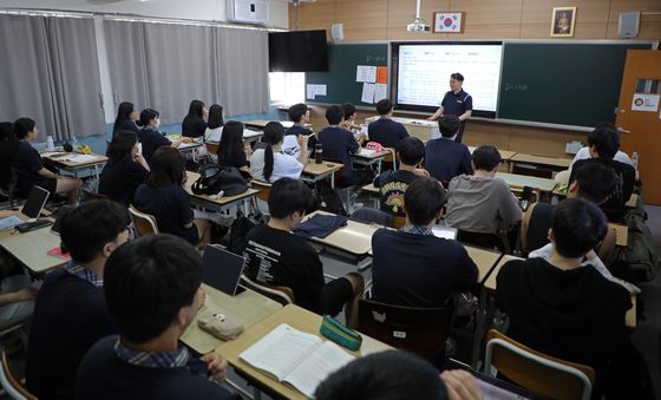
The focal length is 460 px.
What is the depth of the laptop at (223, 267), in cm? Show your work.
Endpoints: (223, 248), (223, 292)
True size ≈ 21.7 cm
Size in the image = 292 - 248 = 44 px
Depth = focal length · true size / size in the image = 460 · 21.7 / 44 = 226.9 cm
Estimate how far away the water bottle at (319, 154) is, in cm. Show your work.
Endpoints: (318, 143), (318, 163)
True size ≈ 23.9 cm
Size in the image = 163 - 143 = 20 px
Depth = focal length · true size / size in the image = 460 · 23.9 / 20 = 549.7 cm
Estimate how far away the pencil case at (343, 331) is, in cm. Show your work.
Endpoints: (321, 322), (361, 345)
True size ≈ 17.5 cm
Size in the image = √((361 - 321)² + (345 - 322)²) = 46 px
Depth = focal length · true size / size in the image = 460 · 17.5 / 46 = 175.0 cm
